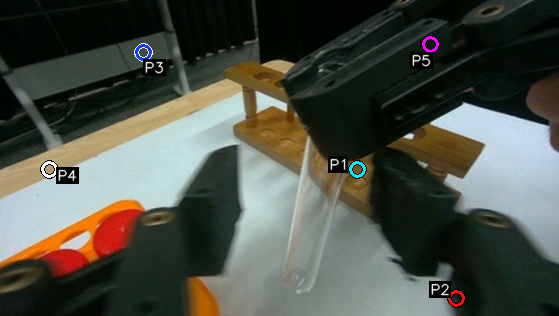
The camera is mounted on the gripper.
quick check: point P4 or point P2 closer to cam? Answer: point P2
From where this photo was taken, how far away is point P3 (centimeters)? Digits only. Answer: 156.4
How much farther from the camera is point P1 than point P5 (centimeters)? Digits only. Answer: 21.1
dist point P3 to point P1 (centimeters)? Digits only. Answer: 164.2
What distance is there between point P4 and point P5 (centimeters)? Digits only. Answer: 43.2
